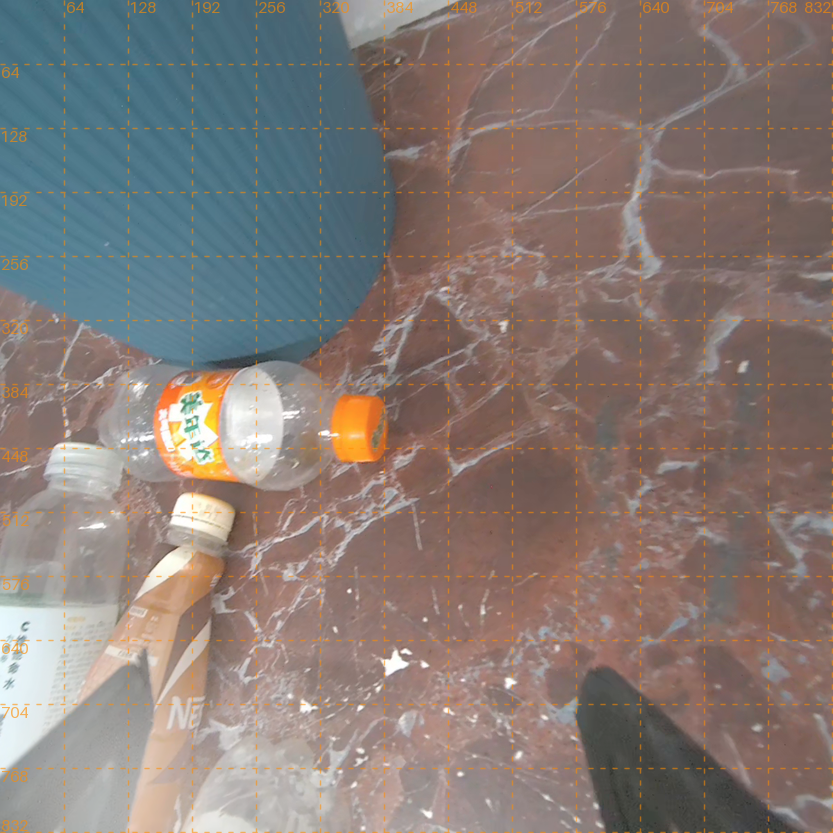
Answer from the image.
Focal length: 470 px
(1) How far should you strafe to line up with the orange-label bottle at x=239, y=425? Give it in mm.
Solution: 54 mm to the left
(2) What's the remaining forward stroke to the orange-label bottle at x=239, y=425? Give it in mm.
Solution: 136 mm
